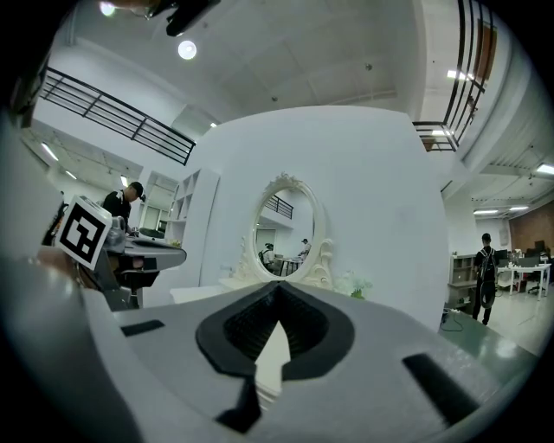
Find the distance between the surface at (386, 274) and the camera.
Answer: 46.5 centimeters.
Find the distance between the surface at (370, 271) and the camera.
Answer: 51.0 centimeters.
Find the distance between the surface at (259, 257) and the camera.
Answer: 87.3 centimeters.
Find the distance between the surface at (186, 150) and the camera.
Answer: 294.8 centimeters.
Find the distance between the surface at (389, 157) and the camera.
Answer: 56.9 centimeters.
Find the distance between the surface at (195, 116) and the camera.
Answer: 330.4 centimeters.
